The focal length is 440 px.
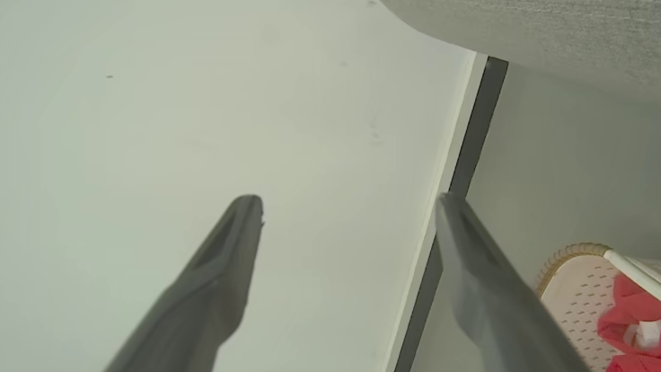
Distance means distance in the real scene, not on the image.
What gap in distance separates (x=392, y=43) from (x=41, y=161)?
1.731ft

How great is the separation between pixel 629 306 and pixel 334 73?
0.478 m

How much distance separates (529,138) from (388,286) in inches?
15.36

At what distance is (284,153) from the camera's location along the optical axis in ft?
2.275

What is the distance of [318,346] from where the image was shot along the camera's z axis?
2.911 feet

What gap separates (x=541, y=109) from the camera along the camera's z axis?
623 mm

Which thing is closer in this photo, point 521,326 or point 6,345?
point 521,326

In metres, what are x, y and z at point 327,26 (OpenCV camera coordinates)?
(-0.004, -0.224, 0.620)

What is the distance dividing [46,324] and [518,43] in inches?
32.86

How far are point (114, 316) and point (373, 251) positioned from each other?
1.531 ft

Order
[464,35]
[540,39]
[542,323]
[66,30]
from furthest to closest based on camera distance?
[66,30] > [464,35] > [540,39] > [542,323]

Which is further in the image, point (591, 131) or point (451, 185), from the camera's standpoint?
point (451, 185)

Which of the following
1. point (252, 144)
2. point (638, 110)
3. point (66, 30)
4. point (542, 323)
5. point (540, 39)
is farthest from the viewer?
point (252, 144)

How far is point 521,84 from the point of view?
0.666 metres

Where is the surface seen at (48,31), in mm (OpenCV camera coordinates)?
(-352, -194, 566)

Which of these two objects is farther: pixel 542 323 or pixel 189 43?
pixel 189 43

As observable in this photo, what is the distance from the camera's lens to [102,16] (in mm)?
569

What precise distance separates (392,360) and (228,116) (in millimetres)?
626

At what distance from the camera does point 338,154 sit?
71.0 centimetres

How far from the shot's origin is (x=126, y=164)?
25.95 inches

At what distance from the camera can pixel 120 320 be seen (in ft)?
2.544

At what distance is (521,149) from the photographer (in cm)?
66.0

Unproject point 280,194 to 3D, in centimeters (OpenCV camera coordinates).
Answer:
(-8.1, 1.5, 72.3)
